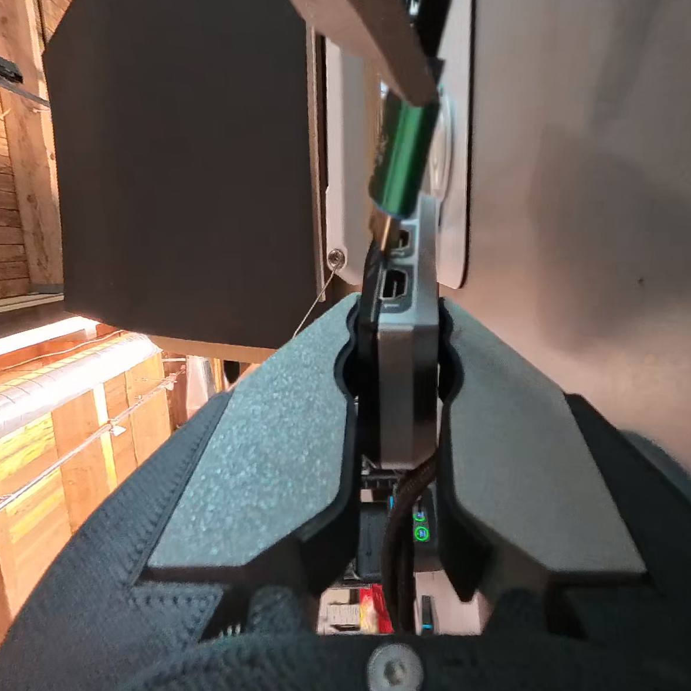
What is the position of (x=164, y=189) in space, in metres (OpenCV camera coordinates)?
(-0.137, -0.122, 0.390)

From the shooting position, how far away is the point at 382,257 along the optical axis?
0.12 m

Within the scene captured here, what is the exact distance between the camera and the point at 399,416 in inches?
4.03

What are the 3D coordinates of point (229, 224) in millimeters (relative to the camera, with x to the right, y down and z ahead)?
(-78, -85, 346)

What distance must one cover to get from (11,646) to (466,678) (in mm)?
53

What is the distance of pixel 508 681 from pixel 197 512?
0.05 metres

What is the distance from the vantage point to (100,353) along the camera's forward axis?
3600mm

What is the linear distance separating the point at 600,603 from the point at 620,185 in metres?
0.12

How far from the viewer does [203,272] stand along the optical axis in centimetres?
37.0

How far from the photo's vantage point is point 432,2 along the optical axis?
90 millimetres

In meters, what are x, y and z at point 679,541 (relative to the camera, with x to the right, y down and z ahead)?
(0.048, 0.028, 0.062)

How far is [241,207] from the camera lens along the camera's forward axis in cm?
33.5

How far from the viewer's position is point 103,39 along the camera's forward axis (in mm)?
415

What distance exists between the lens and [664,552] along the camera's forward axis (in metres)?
0.06

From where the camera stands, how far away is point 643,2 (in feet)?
0.40
